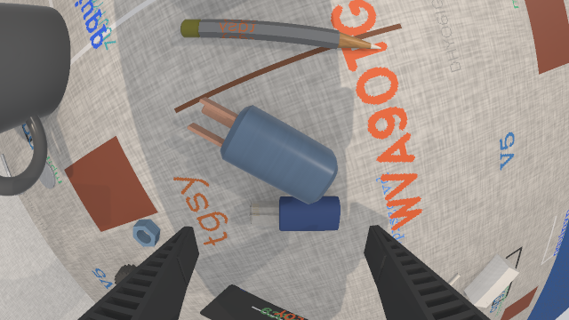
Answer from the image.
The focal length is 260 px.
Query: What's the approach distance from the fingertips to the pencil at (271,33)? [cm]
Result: Ignoring sideways offset, the pencil at (271,33) is ahead of the fingertips along the approach axis by 3.1 cm.
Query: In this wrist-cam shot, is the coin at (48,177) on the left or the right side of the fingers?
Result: To grasp the coin at (48,177), the jaws have to slide left.
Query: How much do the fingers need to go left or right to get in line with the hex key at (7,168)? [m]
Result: Centering the tool tip on the hex key at (7,168) calls for a sideways translation of 0.244 m to the left.
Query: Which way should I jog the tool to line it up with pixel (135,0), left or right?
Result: Horizontally, pixel (135,0) is offset from the gripper to the left.
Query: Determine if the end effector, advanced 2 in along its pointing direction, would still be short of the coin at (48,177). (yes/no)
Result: no
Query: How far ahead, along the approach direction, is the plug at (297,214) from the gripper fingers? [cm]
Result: The forward offset of the plug at (297,214) from the gripper's fingertips along the gripper's axis is 2.3 cm.
